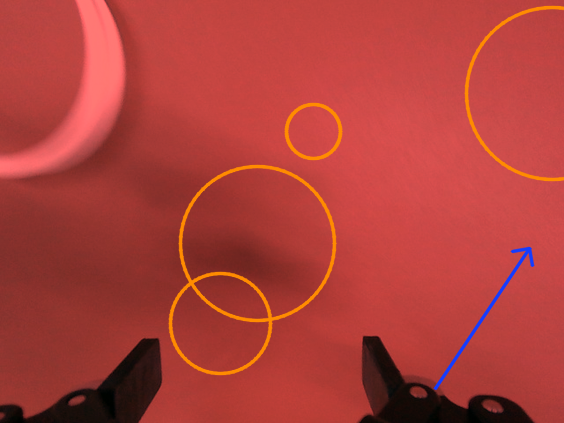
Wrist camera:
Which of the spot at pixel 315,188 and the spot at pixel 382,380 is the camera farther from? spot at pixel 315,188
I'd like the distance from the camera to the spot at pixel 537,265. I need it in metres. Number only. 0.250
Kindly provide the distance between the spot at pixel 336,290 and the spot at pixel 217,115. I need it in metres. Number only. 0.155
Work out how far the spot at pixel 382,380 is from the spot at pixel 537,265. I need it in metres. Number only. 0.204
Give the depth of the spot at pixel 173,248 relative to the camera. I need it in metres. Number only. 0.260
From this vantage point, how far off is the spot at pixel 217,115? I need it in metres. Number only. 0.240
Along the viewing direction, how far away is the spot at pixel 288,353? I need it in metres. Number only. 0.273
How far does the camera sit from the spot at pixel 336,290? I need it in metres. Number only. 0.261
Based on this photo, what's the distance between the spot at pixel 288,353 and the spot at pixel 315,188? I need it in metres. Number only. 0.135
